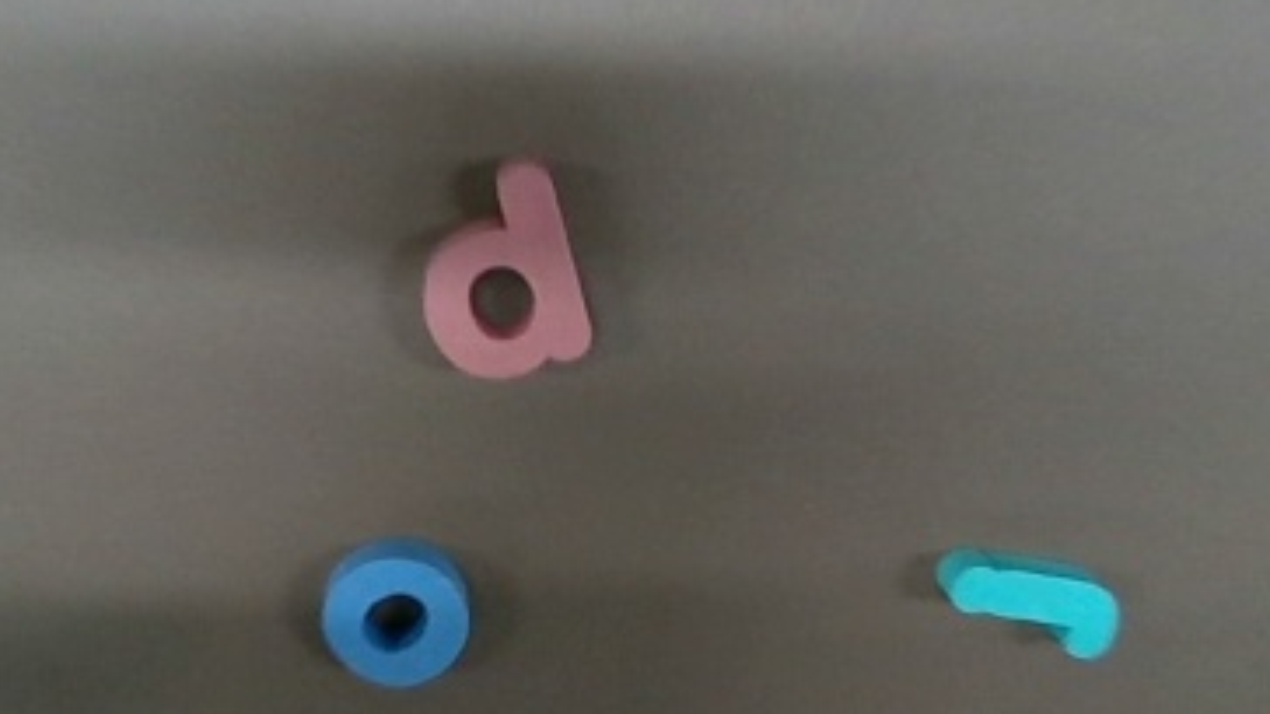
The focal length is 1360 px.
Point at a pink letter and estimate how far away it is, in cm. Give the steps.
Location: (530, 243)
Edges: (425, 293), (567, 254)
Span in pixels = sqrt((567 - 425)^2 + (293 - 254)^2) = 147 px
Actual span ≈ 2.3 cm
Distance = focal length * actual span / span in pixels = 1360 * 2.3 / 147 = 21.3 cm
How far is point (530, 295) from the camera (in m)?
0.223
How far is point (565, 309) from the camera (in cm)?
21.7
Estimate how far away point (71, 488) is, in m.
0.227
